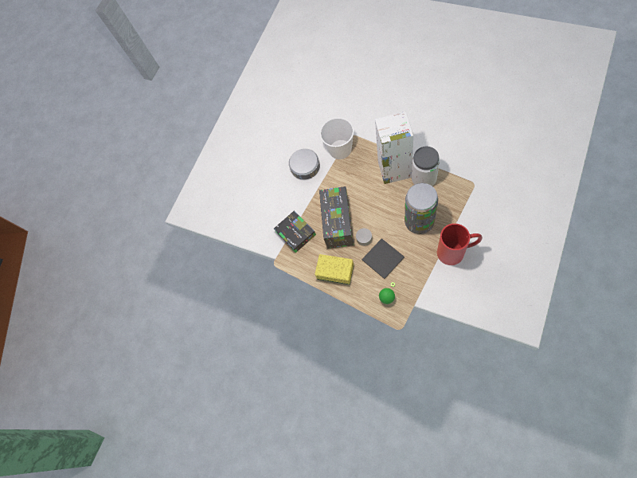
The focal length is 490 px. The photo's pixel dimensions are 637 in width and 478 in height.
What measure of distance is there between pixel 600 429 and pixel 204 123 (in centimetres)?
215.8

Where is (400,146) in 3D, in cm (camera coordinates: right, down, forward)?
(19.6, -22.0, 117.2)

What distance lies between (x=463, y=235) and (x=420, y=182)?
0.19 metres

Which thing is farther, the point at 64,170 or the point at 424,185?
the point at 64,170

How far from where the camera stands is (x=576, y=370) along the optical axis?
1.81m

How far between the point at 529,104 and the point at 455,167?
0.925ft

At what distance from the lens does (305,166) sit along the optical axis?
53.20 inches

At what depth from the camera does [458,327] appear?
1.94 m

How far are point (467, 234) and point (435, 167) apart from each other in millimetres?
192

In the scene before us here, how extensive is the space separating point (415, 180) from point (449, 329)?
86.8 centimetres

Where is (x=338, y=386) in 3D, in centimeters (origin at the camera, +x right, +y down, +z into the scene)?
(7.7, 58.0, 192.2)

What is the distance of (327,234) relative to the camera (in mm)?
1224

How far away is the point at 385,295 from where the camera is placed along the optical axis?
1.18 m

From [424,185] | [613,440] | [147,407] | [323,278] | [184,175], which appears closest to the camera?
[424,185]

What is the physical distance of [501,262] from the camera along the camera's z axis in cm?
120.9

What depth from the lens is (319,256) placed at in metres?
1.24

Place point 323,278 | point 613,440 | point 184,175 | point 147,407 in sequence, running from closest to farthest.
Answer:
point 323,278, point 613,440, point 147,407, point 184,175

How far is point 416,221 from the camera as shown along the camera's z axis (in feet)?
3.91

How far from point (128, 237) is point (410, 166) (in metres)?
1.55

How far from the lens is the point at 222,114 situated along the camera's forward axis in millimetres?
1502

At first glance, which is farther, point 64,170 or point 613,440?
point 64,170

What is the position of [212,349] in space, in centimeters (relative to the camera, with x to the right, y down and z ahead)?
(-44.3, 46.3, 205.2)
